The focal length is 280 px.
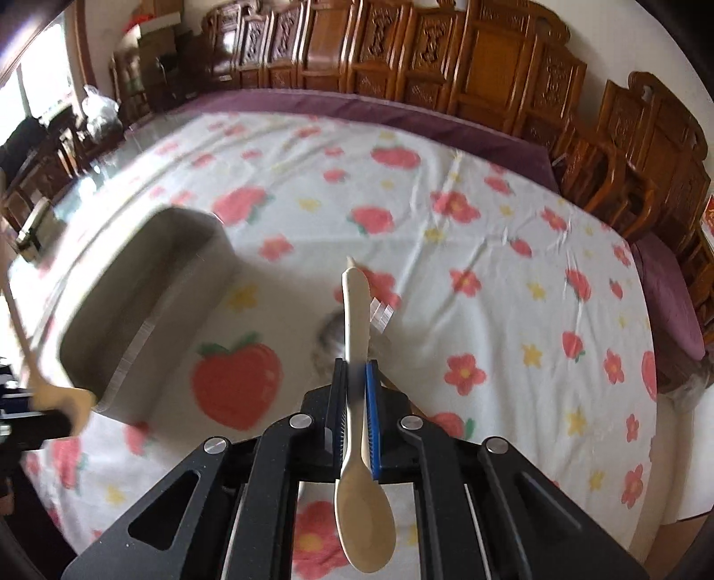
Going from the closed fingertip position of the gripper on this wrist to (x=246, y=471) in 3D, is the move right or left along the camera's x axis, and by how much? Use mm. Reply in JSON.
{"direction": "left", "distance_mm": 33}

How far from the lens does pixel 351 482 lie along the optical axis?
11.3 centimetres

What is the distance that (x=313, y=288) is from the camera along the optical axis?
0.251 metres

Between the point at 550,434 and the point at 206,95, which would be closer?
the point at 550,434

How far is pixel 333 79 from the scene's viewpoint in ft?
3.031

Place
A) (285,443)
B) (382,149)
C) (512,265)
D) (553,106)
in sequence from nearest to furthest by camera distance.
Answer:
(285,443)
(512,265)
(382,149)
(553,106)

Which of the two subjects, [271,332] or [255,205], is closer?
[271,332]

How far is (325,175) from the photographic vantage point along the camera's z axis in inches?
13.95

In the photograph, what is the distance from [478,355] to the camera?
0.719 feet

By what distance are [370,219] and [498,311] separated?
172 mm

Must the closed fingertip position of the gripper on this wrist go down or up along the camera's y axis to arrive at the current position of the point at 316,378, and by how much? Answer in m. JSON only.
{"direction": "down", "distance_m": 0.023}

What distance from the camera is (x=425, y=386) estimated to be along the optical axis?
0.672 ft

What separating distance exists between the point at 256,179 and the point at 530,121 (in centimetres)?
100.2

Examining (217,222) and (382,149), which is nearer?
(217,222)

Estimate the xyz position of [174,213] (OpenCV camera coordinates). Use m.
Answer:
(-0.201, -0.098, 0.247)

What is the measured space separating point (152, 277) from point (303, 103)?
94.5 centimetres

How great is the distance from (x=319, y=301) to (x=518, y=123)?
1.050 m

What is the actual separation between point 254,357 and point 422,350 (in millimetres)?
139

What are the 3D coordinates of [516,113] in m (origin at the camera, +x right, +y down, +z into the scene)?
(0.601, -0.699, 0.711)

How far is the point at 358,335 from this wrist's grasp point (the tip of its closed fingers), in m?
0.021

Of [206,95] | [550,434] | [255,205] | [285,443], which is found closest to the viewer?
[285,443]

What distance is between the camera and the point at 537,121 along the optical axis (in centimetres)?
68.8

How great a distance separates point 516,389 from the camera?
0.202 meters

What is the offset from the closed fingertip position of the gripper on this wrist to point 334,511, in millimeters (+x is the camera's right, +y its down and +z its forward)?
(-16, 111, 22)

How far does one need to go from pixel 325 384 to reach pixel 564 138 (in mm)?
1101

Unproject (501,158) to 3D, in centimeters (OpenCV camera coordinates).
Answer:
(43.3, -42.3, 64.9)

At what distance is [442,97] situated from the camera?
0.811m
